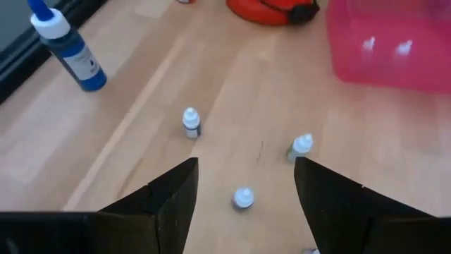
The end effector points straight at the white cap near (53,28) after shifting 17.7 centimeters left and 7.2 centimeters up.
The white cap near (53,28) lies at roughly 21.6 centimeters from the camera.
